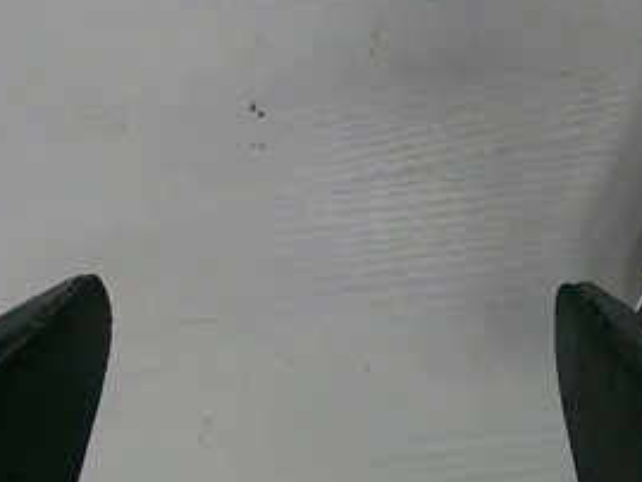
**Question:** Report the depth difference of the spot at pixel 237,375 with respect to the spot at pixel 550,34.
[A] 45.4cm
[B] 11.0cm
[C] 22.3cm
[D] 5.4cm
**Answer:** [D] 5.4cm

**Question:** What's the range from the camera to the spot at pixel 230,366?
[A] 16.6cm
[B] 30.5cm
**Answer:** [B] 30.5cm

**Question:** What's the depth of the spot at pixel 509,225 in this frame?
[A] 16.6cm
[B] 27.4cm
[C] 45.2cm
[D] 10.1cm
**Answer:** [B] 27.4cm

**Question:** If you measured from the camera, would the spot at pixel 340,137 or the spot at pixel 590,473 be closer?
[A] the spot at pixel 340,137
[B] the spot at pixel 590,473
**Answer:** [B] the spot at pixel 590,473

